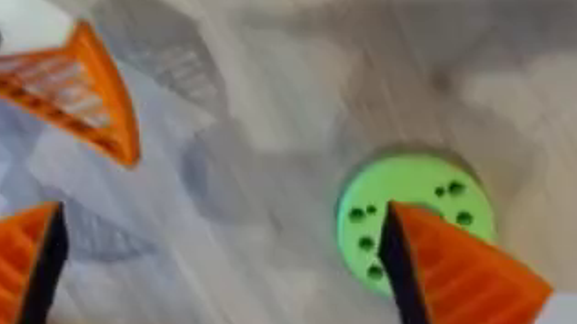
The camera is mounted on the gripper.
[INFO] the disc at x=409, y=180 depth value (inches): 16
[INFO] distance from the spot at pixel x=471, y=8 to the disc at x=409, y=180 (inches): 4
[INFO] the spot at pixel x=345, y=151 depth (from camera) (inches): 16
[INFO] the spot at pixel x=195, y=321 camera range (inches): 18
